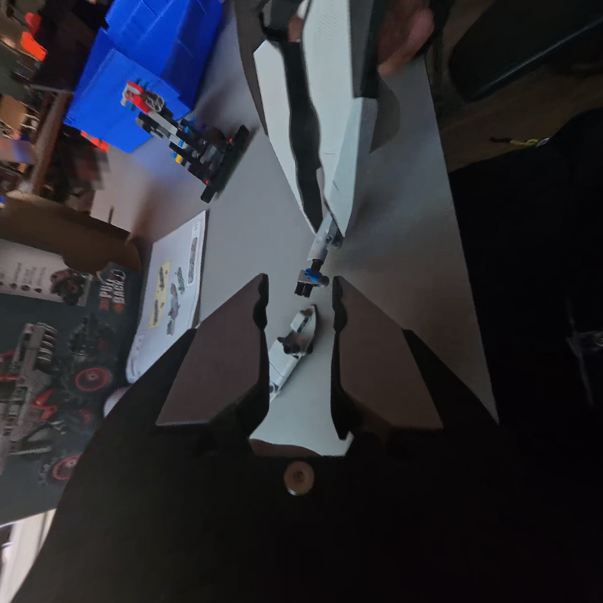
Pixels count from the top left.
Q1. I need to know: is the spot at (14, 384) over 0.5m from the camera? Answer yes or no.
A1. No.

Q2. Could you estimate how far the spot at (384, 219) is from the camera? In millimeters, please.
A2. About 162mm from the camera.

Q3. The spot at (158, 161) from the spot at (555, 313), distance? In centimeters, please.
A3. 56cm or so.

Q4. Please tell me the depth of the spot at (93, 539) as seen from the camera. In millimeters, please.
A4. The camera is 44mm from the spot at (93, 539).

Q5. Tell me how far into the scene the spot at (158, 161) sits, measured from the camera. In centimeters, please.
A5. Maybe 43cm.

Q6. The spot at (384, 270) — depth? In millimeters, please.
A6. Looks like 154mm.

